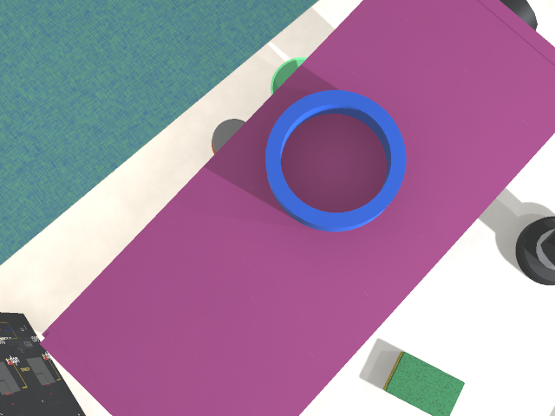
The surface at (127, 401) — depth (centimetres)? 54.4 centimetres
How far is the surface at (434, 283) from where the picture was taken (centimetres)? 113.6 centimetres
what depth is the surface at (228, 136) at
In centimetres, please. 106.2 centimetres
How much distance separates the camera from the sponge at (423, 386) (centimetres)? 108.4 centimetres
Depth to the surface at (56, 386), please. In centimetres, please. 107.3 centimetres
In this photo, does the surface at (502, 139) lie less than 90 centimetres from the point the shot was taken from? Yes or no? yes
Checking: how far is the surface at (339, 15) from my camera right now (centimetres)? 119.7 centimetres
What depth does the camera see the surface at (439, 28) at (centimetres)? 58.1 centimetres
